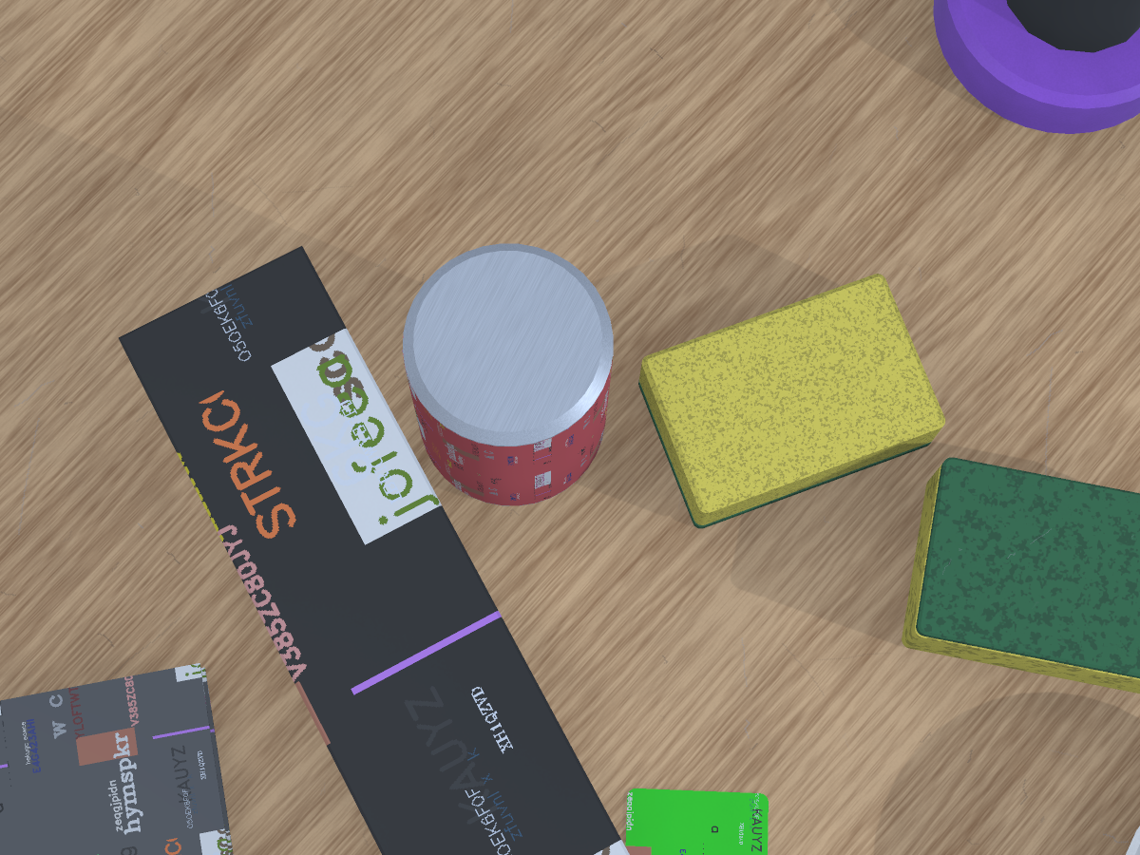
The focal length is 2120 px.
> need distance the spot at pixel (339, 785) to the can seen at (509, 372)
185 millimeters.
> Is the spot at pixel (211, 436) further back in the scene than the can seen at (509, 372)? Answer yes or no.
No.
> How far is the spot at pixel (493, 359) from me, looking through this camera?
739 millimeters.
> Does the sponge seen at (789, 400) lie beyond 1000 millimeters of the camera? Answer yes or no.
No.
